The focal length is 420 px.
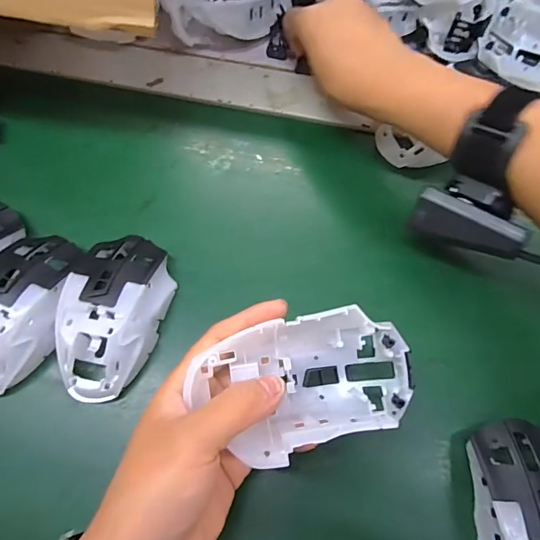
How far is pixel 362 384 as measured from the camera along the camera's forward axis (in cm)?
23.5

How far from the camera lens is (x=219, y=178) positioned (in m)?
0.358

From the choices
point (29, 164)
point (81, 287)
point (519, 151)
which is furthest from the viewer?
point (29, 164)

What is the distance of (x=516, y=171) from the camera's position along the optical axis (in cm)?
23.6

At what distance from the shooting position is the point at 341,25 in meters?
0.302

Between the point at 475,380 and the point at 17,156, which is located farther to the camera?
the point at 17,156

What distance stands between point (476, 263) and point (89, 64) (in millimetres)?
386

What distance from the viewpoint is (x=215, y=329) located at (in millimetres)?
230

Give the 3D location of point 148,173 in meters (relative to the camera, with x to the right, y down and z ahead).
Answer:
(-0.103, -0.082, 0.359)

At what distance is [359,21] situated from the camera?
0.978 ft

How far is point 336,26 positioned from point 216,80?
0.431 feet

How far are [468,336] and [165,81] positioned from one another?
0.337m

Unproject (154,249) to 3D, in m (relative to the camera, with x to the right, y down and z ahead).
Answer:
(-0.085, -0.015, 0.312)

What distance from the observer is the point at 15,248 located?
0.306m

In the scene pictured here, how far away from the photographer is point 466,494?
0.258m

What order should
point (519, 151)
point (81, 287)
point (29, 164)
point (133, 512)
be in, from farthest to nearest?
point (29, 164) → point (81, 287) → point (519, 151) → point (133, 512)

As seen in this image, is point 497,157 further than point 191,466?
Yes

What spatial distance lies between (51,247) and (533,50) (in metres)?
0.421

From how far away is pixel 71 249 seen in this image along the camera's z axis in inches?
12.26

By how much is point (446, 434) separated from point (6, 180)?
384mm

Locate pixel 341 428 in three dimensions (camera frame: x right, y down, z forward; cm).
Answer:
(3.5, 7.9, 21.1)

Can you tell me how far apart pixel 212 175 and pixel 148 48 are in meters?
0.161
